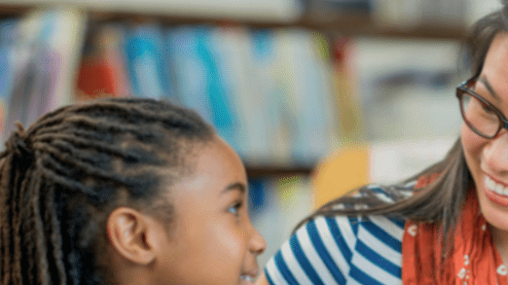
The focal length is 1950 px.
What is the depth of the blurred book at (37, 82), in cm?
266.4
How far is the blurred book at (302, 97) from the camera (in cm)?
310.7
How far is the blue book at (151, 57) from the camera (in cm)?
285.1
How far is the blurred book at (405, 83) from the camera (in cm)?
338.2
